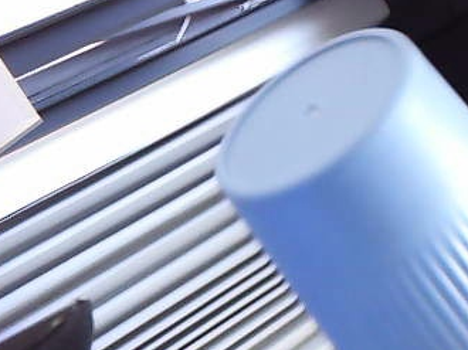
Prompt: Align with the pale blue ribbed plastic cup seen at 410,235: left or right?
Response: right

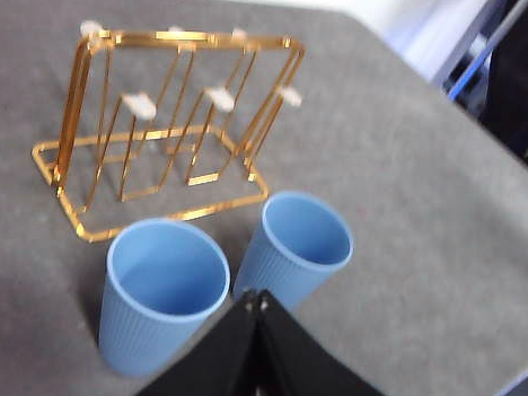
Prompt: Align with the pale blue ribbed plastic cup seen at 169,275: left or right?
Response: left

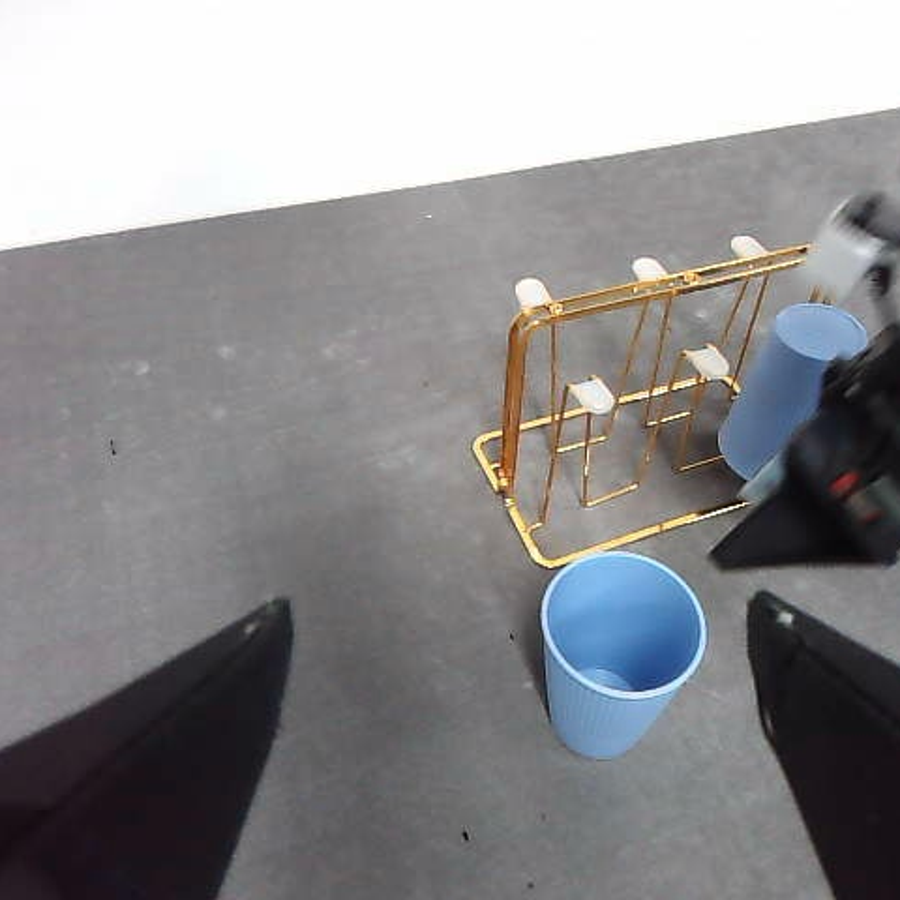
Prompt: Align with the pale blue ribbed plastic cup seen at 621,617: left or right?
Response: right

